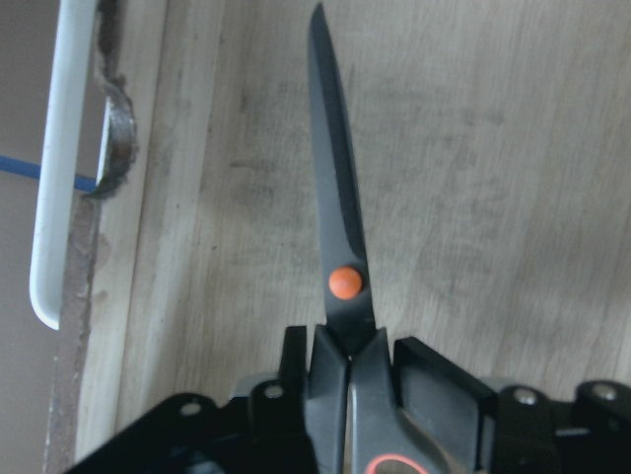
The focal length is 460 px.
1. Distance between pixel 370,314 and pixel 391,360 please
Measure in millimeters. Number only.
17
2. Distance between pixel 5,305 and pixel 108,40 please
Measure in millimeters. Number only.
249
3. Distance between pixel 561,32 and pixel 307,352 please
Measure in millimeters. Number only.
178
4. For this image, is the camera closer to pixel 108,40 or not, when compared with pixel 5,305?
yes
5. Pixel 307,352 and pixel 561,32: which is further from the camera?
pixel 561,32
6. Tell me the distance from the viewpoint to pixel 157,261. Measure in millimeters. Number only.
188
